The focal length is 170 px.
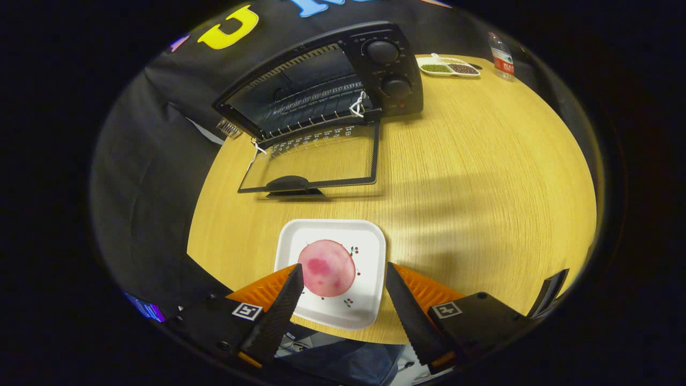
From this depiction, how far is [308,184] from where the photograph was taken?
207 mm

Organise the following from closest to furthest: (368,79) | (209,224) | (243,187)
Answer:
(368,79) → (243,187) → (209,224)

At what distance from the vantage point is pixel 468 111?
7.20 inches

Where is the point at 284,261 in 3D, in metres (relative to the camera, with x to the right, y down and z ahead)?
(-0.088, 0.106, 0.214)

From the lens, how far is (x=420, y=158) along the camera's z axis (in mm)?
199

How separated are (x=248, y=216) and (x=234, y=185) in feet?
0.451

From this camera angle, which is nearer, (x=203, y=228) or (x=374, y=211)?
(x=374, y=211)

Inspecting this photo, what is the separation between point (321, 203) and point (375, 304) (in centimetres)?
16.7

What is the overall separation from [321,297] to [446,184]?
222mm

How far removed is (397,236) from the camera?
0.600 feet

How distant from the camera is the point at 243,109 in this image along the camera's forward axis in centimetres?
24.8

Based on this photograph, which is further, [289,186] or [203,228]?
[203,228]

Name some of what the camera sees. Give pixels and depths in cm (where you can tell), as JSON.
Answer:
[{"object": "round wooden table", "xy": [471, 177], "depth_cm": 16.2}, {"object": "black toaster oven", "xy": [343, 80]}, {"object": "plastic bottle", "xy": [502, 56]}, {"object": "white divided dish", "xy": [449, 67]}, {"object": "white square plate", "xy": [370, 241], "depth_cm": 19.1}]

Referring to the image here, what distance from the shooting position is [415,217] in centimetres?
18.1

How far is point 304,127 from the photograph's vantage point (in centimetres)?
25.5

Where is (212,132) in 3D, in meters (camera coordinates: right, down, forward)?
(-0.748, -0.403, 0.662)

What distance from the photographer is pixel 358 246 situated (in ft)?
0.636

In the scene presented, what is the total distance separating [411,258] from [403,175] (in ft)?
0.369
